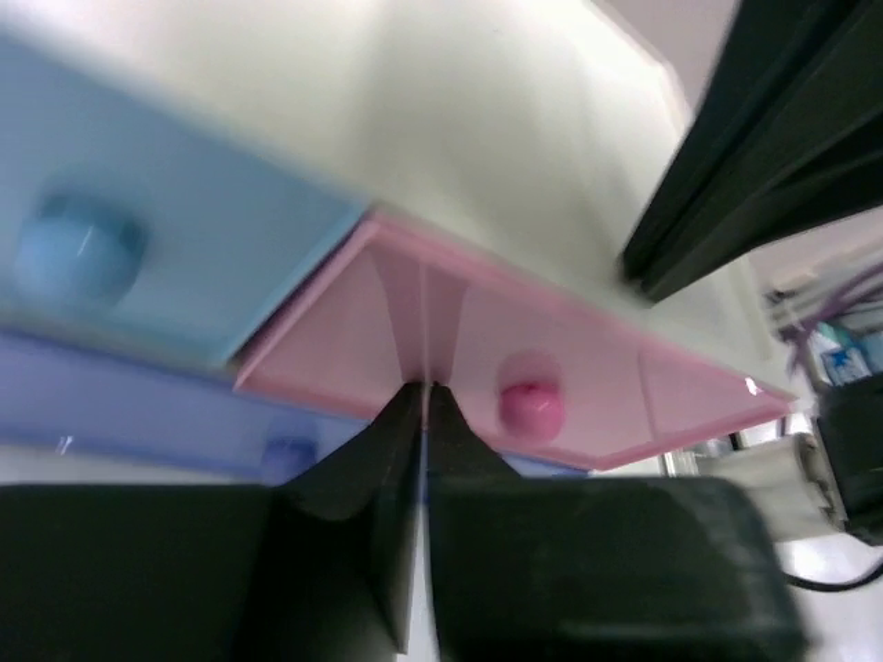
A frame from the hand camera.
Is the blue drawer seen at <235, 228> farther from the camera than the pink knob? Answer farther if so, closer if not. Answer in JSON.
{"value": "closer"}
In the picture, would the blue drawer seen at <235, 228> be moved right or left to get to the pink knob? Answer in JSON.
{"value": "right"}
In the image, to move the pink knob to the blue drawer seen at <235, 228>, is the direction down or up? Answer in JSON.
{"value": "up"}
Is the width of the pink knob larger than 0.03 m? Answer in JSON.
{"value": false}
